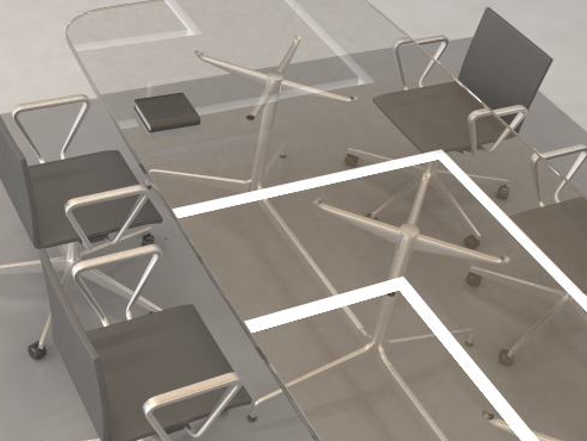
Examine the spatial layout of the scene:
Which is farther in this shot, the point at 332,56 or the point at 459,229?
the point at 332,56

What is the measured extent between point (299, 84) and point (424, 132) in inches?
19.5

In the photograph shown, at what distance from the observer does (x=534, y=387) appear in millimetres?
2896

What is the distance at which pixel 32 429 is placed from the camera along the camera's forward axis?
3406 millimetres

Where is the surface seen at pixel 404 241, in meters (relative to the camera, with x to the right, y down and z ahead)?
(0.34, 0.06, 3.27)

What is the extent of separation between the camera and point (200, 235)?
3146 millimetres

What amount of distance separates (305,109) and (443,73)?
660mm

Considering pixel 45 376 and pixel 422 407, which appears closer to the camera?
pixel 422 407

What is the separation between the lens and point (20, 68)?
4.93 m

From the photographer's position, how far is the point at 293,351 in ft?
9.37

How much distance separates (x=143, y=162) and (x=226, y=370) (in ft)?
2.34

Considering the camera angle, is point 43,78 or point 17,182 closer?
point 17,182

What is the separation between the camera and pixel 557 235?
3418mm

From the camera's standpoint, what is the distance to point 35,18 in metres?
5.29

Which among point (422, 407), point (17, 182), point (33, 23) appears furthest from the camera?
point (33, 23)

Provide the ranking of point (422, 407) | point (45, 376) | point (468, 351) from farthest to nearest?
1. point (45, 376)
2. point (468, 351)
3. point (422, 407)

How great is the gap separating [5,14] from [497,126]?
107 inches

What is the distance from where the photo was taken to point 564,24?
6137mm

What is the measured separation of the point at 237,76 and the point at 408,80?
67 cm

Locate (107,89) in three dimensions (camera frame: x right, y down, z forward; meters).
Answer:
(-0.65, -0.45, 3.64)

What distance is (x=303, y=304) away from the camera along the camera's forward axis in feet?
9.83

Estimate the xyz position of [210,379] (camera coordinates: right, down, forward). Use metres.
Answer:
(-0.22, 0.42, 2.84)

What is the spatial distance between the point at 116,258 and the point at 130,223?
36 centimetres
